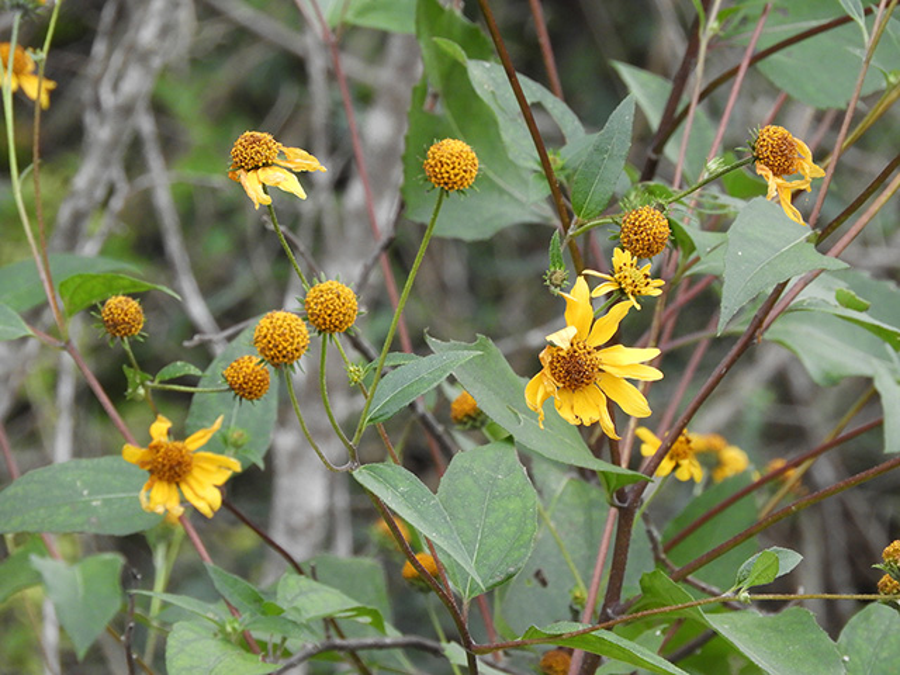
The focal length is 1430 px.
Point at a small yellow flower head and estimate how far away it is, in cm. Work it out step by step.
Position in the image: (269, 166)
Edge pixels: (231, 158), (324, 170)
Size in the image = √((324 − 231)² + (170 − 158)²) = 94 px
Real size ≈ 2.3 cm
Distance from the camera = focal length × real size / size in the image = 1430 × 2.3 / 94 = 35.0 cm
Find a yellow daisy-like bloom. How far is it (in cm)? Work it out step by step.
Position in the image: (589, 367)
Edge pixels: (584, 277), (591, 423)
Size in the image = √((591 − 584)² + (423 − 277)²) = 146 px
Real size ≈ 3.6 cm
Distance from the camera = focal length × real size / size in the image = 1430 × 3.6 / 146 = 35.3 cm
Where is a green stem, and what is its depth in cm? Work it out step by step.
Position in the image: (395, 317)
Edge pixels: (353, 443), (443, 190)
Size in the image = √((443 − 353)² + (443 − 190)²) = 269 px
Real size ≈ 5.9 cm
Distance from the camera = focal length × real size / size in the image = 1430 × 5.9 / 269 = 31.4 cm
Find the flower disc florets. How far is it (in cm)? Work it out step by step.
Position in the image: (281, 338)
Edge pixels: (253, 335), (308, 339)
Size in the image = √((308 − 253)² + (339 − 335)²) = 55 px
Real size ≈ 1.3 cm
Distance from the camera = focal length × real size / size in the image = 1430 × 1.3 / 55 = 33.8 cm
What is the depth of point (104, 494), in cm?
38.2
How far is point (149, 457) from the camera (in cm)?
37.3
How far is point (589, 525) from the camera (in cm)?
42.2
